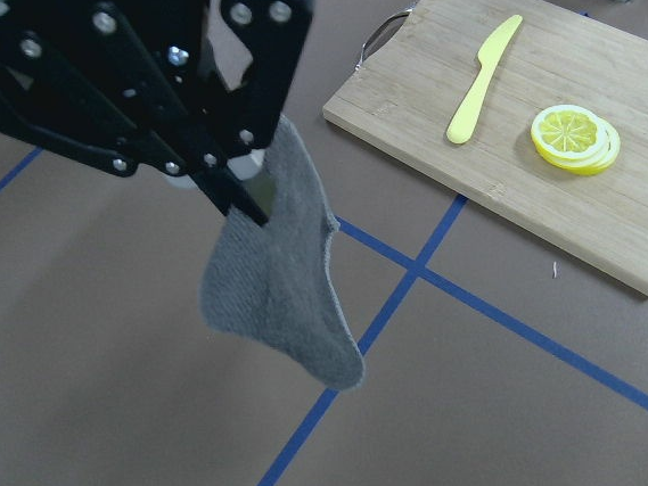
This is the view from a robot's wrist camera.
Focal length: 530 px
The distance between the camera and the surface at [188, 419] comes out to 16.1 inches.
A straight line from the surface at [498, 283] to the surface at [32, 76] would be 14.4 inches long.
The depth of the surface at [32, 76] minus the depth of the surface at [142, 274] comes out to -12.6 inches.
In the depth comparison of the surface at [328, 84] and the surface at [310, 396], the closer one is the surface at [310, 396].
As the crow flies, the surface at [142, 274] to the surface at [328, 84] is 10.4 inches.
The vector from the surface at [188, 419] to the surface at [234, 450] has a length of 1.7 inches.
